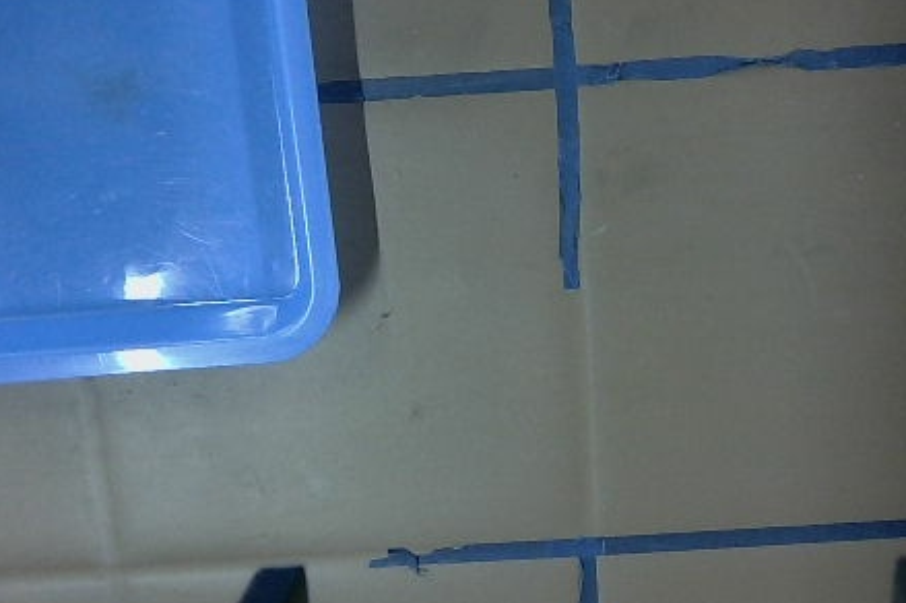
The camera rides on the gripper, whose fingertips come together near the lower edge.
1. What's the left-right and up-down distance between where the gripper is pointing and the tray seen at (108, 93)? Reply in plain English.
Adjust 0.209 m left and 0.098 m up.
